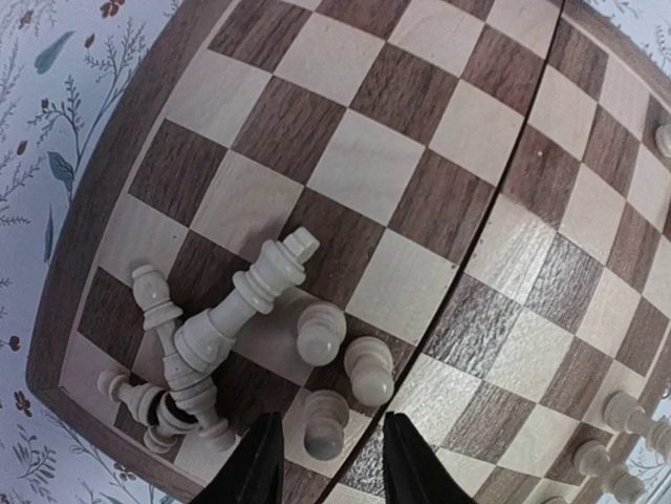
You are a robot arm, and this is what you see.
[request] Measure how far the point at (x=172, y=64) and the point at (x=392, y=474) are from each other.
Options: 9.9 centimetres | 15.7 centimetres
[reply] 15.7 centimetres
[request] Measure how far the point at (x=195, y=206) and the point at (x=93, y=142) are from each other.
Options: 8.1 centimetres | 2.1 centimetres | 5.1 centimetres | 3.2 centimetres
[reply] 8.1 centimetres
[request] Measure how far the point at (x=481, y=204) and the point at (x=537, y=164) are from each other.
Options: 2.8 centimetres | 1.4 centimetres | 5.9 centimetres
[reply] 2.8 centimetres
[request] Check whether the distance from the camera to the point at (x=392, y=474) is below 13 centimetres.
Options: Yes | No
[reply] Yes
[request] From the camera, how far is the point at (x=172, y=64)?
Options: 1.6 centimetres | 6.0 centimetres | 11.5 centimetres | 3.1 centimetres
[reply] 11.5 centimetres
[request] From the camera's point of view, is the point at (x=537, y=164) or the point at (x=93, y=142) farther away?
Options: the point at (x=537, y=164) | the point at (x=93, y=142)
[reply] the point at (x=93, y=142)
